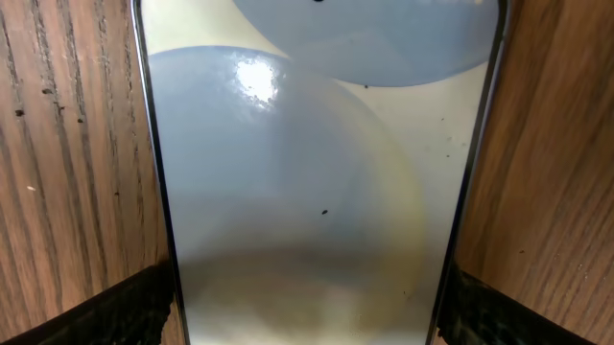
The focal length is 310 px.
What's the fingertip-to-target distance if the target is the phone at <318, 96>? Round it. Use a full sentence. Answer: The distance from the fingertips to the phone at <318, 96> is 6 centimetres.
